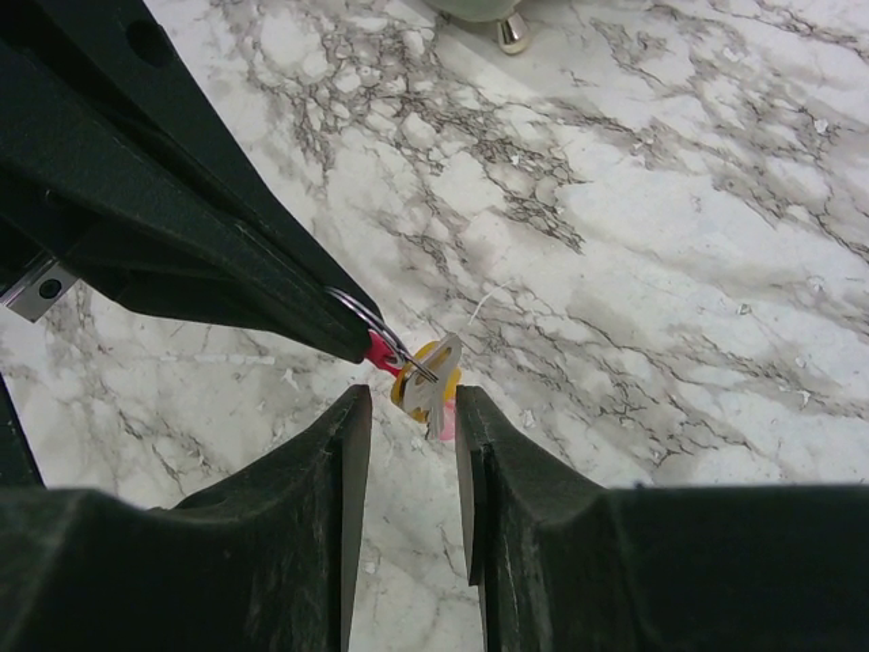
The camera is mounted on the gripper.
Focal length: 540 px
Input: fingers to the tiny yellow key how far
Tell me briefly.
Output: The straight-line distance between the gripper tips and the tiny yellow key is 3 millimeters.
